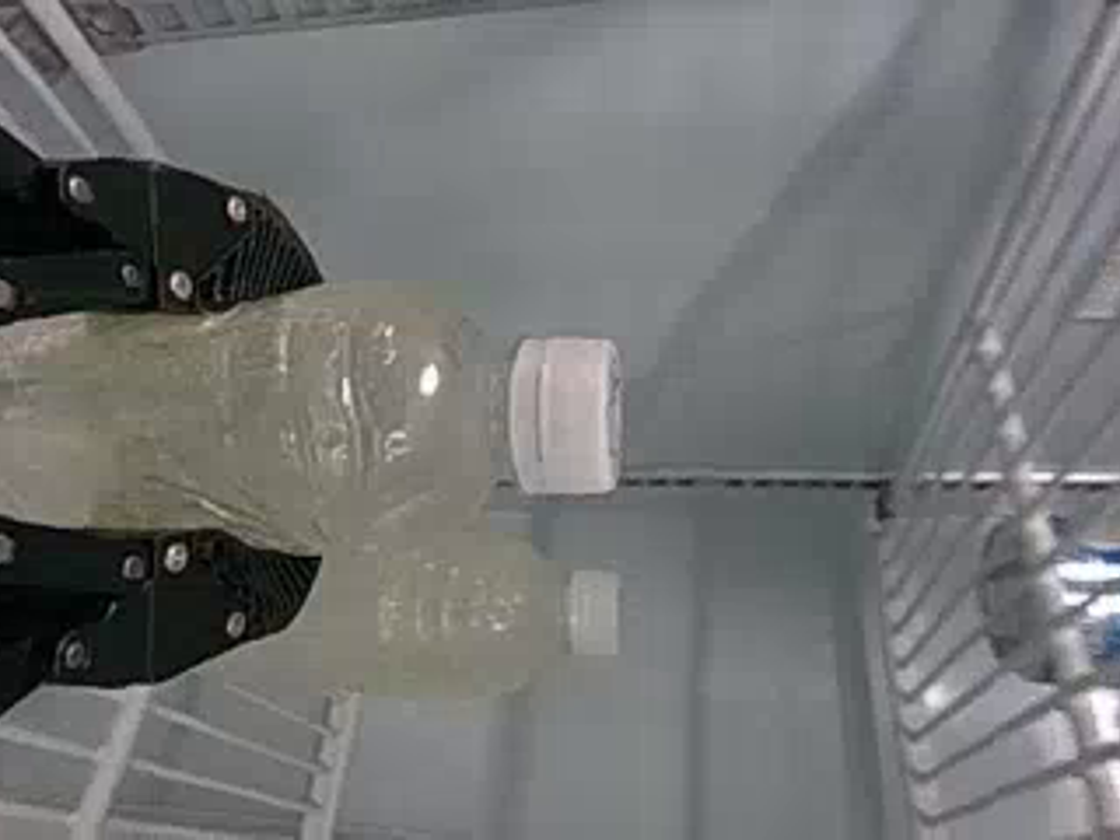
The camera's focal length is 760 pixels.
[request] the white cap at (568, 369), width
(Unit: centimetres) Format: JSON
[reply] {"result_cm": 1.9}
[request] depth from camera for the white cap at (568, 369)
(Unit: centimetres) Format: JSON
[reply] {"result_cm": 13.7}
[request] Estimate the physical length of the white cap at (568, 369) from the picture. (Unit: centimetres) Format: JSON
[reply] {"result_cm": 2.9}
